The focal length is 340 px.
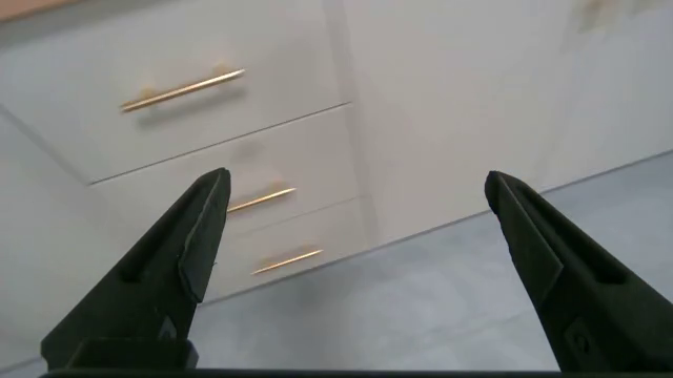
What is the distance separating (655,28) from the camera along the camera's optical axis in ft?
2.13

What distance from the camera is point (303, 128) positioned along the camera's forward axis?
1.889ft

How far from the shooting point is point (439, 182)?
816mm

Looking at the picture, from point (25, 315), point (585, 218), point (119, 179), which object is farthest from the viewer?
point (585, 218)

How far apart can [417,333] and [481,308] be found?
0.17 m

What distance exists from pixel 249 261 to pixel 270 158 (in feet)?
1.04

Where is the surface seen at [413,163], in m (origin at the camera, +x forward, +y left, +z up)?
(0.733, -0.170, 0.052)

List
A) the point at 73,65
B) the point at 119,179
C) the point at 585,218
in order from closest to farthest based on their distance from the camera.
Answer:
1. the point at 73,65
2. the point at 119,179
3. the point at 585,218

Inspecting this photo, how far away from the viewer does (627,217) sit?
93.3 centimetres

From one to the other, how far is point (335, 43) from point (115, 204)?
438mm

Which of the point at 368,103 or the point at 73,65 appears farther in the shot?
the point at 368,103

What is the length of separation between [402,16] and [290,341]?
77.8 cm

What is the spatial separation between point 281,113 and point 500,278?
71.2cm

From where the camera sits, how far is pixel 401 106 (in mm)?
610

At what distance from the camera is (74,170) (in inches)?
19.49

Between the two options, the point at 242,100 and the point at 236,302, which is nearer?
the point at 242,100

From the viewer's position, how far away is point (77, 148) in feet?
1.55

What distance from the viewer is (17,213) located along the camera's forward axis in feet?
1.72

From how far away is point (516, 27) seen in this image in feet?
1.88

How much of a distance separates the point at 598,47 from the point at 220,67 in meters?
0.69

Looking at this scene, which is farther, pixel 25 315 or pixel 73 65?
pixel 25 315

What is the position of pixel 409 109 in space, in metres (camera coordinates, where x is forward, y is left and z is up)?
(0.623, -0.137, 0.142)

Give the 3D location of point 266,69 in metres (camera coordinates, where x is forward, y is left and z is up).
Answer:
(0.483, 0.095, 0.166)
